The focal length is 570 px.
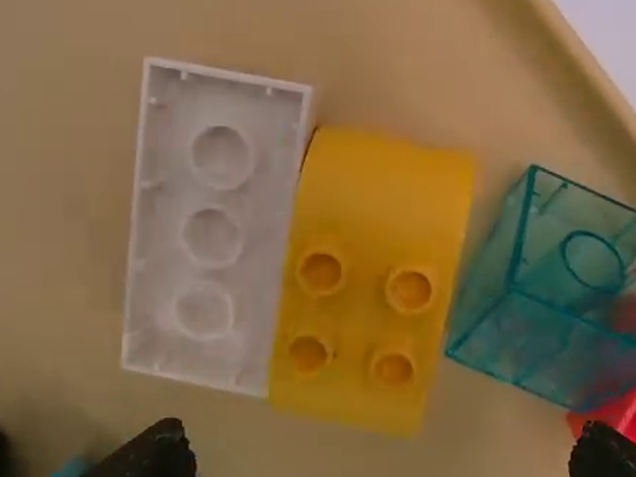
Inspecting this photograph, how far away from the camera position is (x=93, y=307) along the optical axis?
0.451 feet

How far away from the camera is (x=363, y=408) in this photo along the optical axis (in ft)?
0.357

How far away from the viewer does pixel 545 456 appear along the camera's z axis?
126 mm

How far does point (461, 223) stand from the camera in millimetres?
99

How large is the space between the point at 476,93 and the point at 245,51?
0.047m

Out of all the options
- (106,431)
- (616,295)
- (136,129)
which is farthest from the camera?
(106,431)

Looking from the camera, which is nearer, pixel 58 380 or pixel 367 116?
pixel 367 116

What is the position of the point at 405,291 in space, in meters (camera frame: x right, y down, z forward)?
(0.016, 0.010, 0.101)

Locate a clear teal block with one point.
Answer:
(570, 286)

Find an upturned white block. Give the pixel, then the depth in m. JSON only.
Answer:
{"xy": [214, 227], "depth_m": 0.114}

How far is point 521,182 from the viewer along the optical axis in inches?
4.36

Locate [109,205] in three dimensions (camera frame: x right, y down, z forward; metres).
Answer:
(-0.046, -0.007, 0.130)

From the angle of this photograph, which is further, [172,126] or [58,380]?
[58,380]

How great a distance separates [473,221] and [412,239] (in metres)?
0.023

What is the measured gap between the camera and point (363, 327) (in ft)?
0.340

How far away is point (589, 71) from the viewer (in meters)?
0.099

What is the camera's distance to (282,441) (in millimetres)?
138

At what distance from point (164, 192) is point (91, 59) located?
3.4cm

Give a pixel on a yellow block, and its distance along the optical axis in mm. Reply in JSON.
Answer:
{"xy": [369, 284], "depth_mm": 102}

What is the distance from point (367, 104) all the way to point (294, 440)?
8.1 centimetres
